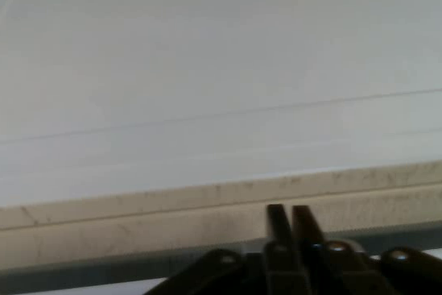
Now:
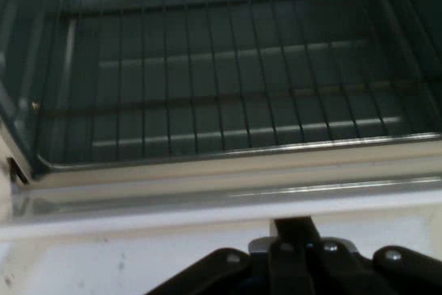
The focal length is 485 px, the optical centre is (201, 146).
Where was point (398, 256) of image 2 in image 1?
on the gripper
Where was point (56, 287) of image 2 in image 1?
out of view
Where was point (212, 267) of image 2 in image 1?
on the gripper
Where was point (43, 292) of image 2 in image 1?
out of view
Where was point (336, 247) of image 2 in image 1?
on the gripper
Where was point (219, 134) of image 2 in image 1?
out of view
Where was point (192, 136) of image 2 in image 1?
out of view
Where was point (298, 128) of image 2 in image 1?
out of view
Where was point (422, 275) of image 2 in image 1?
on the gripper
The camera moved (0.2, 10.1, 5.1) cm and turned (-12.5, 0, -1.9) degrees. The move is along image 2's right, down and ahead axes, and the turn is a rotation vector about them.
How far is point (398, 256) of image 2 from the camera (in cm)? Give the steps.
In image 1: it moves with the camera, so can't triangulate
Estimated depth ≈ 13.3 cm
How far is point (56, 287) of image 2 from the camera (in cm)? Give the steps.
In image 1: out of view, so can't triangulate
Estimated depth ≈ 39.7 cm
